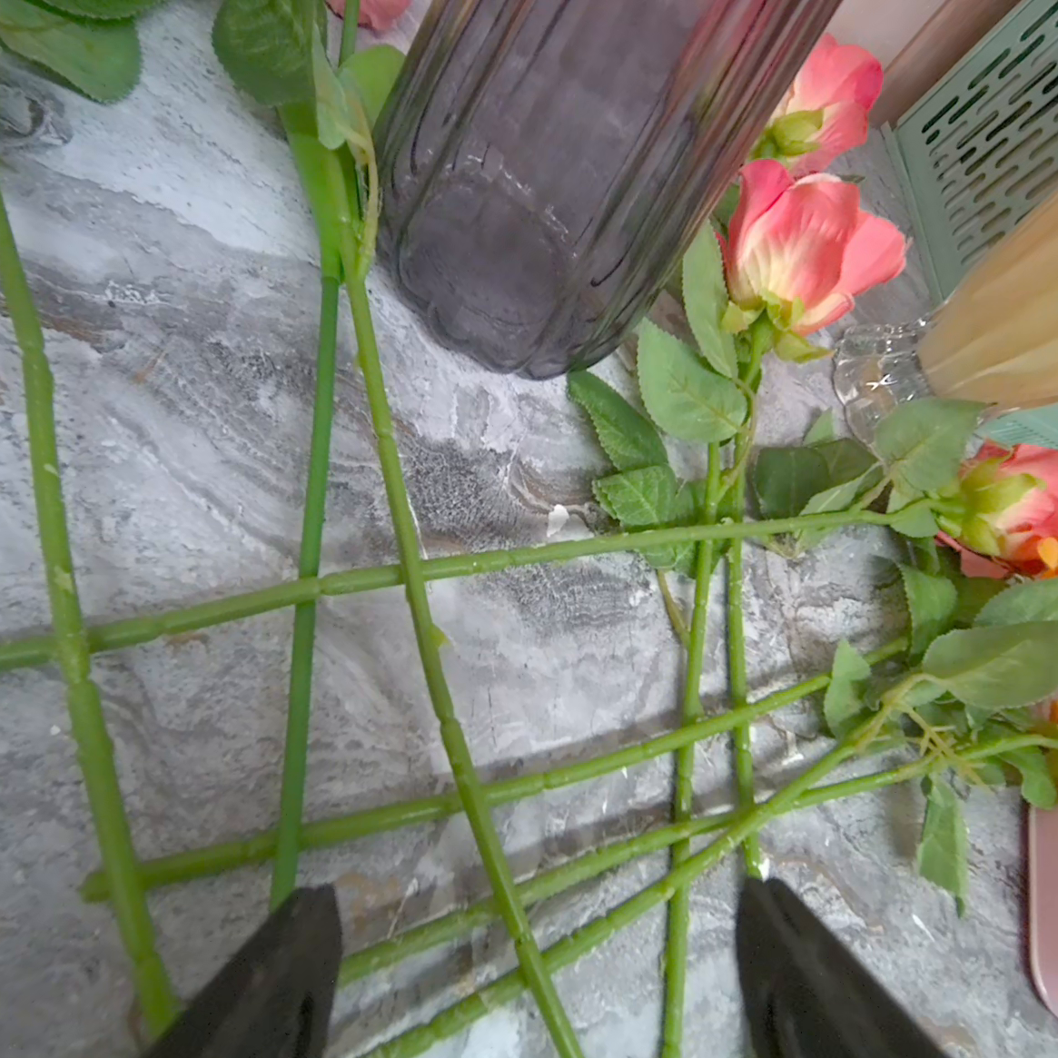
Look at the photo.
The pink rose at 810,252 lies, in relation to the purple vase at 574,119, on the right side of it in the image.
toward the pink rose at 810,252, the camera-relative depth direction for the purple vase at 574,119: farther
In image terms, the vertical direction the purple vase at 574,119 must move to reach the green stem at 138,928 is down.
